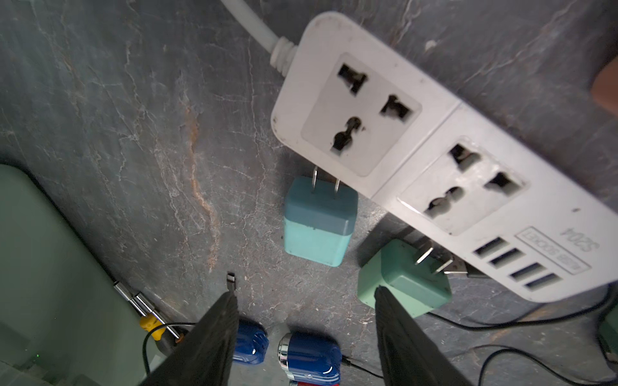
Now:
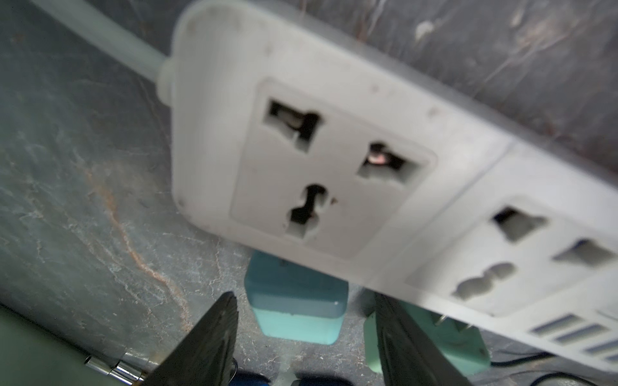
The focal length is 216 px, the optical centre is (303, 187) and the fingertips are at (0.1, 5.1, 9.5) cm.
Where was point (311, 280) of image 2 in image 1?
[331, 204]
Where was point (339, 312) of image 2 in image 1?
[348, 230]
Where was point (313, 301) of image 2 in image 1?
[331, 217]
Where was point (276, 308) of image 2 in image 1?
[303, 221]
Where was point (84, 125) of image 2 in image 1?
[199, 74]
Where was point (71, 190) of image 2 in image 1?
[169, 121]
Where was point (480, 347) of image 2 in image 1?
[446, 286]
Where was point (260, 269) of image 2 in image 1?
[296, 194]
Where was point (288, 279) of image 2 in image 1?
[316, 201]
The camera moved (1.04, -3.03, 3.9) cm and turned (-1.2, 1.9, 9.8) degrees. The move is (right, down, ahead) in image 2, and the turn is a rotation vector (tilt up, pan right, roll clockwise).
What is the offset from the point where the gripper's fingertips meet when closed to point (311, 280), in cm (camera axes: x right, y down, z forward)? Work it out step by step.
Match in image 1: (331, 204)
Lens distortion: small
Corrected for the turn = (331, 204) rotated by (1.2, -1.9, -9.8) degrees = (326, 195)
Disparity in y = 195 - 280 = -85 px
Pixels from centre = 195 - 187 = 8 px
Depth = (focal length · move down - pixels from centre · move ahead) / disparity = (216 · (-3.03) - 8 · 3.9) / (-85) = (-654.48 - 31.2) / (-85) = -685.68 / (-85) = 8.1 cm
Right of the camera ≈ 0.3 cm
Down from the camera ≈ 3.3 cm
From the fingertips = (right, down, depth) - fingertips = (0.3, 3.3, 8.1) - (0.1, 5.1, 9.5) = (0.2, -1.8, -1.4) cm
Would the fingertips close on that exact spot? no
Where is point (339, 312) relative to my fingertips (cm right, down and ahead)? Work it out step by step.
Match in image 1: (348, 230)
Lens distortion: small
Corrected for the turn = (348, 230) rotated by (1.2, -1.9, -9.8) degrees = (347, 217)
Disparity in y = 217 - 312 = -95 px
Pixels from centre = 217 - 187 = 30 px
Depth = (focal length · move down - pixels from centre · move ahead) / disparity = (216 · (-3.03) - 30 · 3.9) / (-95) = (-654.48 - 117) / (-95) = -771.48 / (-95) = 8.1 cm
Right of the camera ≈ 1.3 cm
Down from the camera ≈ 4.4 cm
From the fingertips = (right, down, depth) - fingertips = (1.3, 4.4, 8.1) - (0.1, 5.1, 9.5) = (1.2, -0.7, -1.4) cm
Would the fingertips close on that exact spot? maybe
